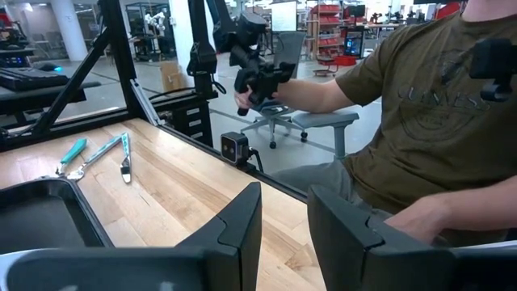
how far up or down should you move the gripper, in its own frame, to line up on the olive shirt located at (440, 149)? Move 0.096 meters down.
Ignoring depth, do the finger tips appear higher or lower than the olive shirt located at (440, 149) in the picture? The finger tips are lower in the picture.
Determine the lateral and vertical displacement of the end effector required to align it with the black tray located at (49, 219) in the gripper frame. It's 0.290 meters left and 0.150 meters down.
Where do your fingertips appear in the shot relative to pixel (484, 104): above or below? In the shot, the fingertips are below pixel (484, 104).
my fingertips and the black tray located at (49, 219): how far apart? approx 0.379 meters
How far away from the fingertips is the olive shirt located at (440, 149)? 0.435 meters from the fingertips.
